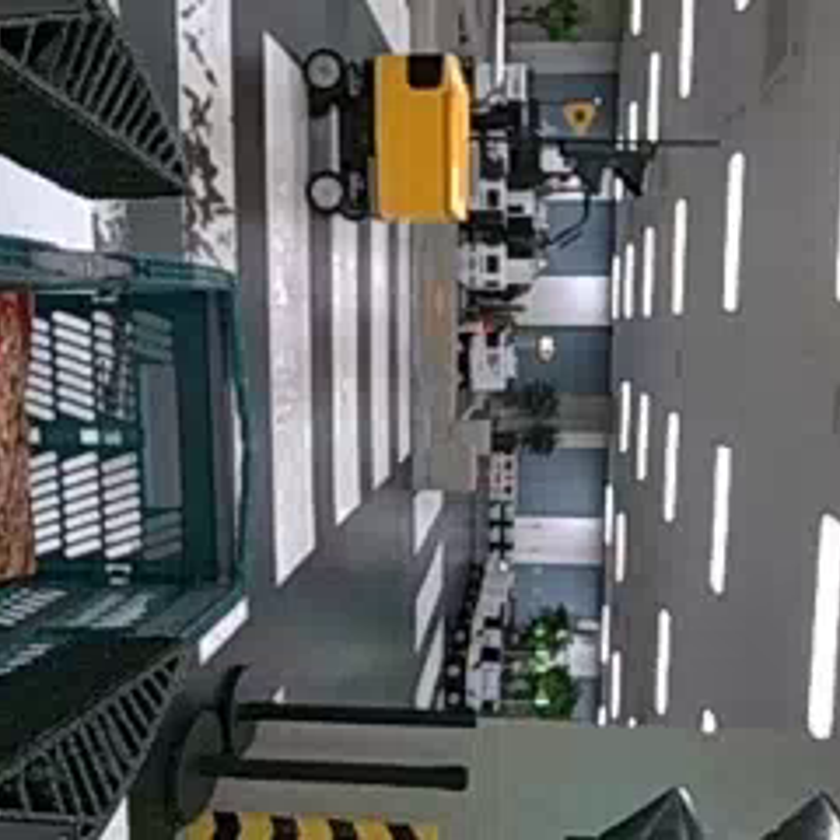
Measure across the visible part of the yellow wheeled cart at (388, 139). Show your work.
Real span ≈ 70.4 cm
Edge pixels: (388, 57), (388, 218)
Apparent span = 218 − 57 = 161 px
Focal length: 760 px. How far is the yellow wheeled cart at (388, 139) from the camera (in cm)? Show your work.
Depth = focal length × real span / apparent span = 760 × 70.4 / 161 = 332.3 cm
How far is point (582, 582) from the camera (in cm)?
1378.4
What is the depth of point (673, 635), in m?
8.13
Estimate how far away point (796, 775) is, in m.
2.69
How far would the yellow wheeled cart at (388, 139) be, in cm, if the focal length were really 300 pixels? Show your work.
Depth = focal length × real span / apparent span = 300 × 70.4 / 161 = 131.2 cm
